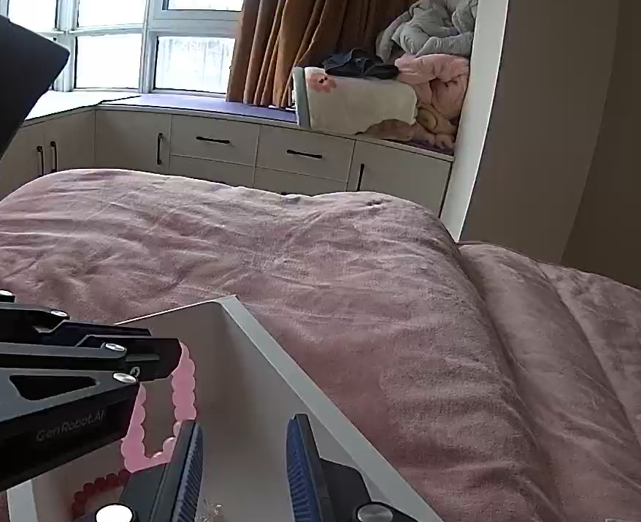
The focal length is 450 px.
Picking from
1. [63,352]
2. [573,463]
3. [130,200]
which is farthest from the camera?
[130,200]

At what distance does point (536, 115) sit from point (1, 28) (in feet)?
4.645

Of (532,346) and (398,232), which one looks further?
(398,232)

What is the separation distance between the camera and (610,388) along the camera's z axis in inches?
19.72

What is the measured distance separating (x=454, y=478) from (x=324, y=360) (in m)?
0.167

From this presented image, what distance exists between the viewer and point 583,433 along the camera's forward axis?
1.240 ft

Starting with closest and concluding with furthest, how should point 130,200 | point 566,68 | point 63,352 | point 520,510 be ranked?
1. point 63,352
2. point 520,510
3. point 130,200
4. point 566,68

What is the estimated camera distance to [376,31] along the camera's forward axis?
192.4 centimetres

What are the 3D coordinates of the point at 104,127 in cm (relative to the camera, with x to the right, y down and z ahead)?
(-87.1, -58.0, 165.5)

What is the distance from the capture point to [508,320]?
22.75 inches

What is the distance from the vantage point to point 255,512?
0.890 ft

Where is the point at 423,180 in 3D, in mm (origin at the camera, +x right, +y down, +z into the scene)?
(392, -307, 1655)

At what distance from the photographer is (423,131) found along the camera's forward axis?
164.5 cm

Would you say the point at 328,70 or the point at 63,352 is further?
the point at 328,70

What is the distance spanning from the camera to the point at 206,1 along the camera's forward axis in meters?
2.002

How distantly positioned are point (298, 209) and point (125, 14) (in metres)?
2.081

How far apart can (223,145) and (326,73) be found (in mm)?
483

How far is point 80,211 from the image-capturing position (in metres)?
0.641

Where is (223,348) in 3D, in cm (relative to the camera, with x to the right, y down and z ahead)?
(-7.5, 6.8, 33.9)

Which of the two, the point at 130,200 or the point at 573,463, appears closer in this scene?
the point at 573,463

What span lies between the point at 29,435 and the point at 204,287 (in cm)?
45.3

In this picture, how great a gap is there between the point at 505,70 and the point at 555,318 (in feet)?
2.879

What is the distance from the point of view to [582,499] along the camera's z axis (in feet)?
0.970
